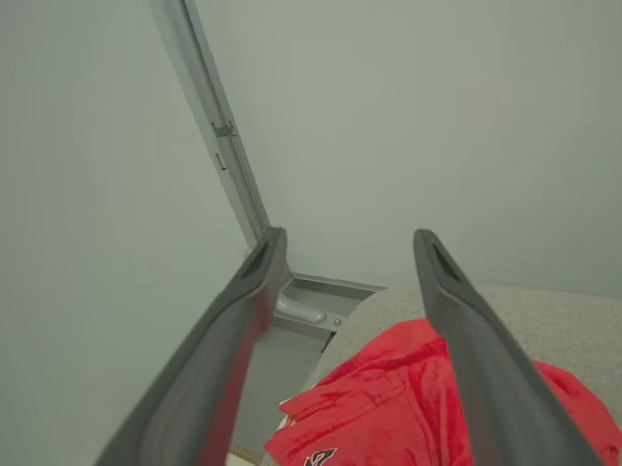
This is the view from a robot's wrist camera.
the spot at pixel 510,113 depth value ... 0.432m
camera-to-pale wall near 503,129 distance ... 0.446m
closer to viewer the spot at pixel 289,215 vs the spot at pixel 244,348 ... The spot at pixel 244,348
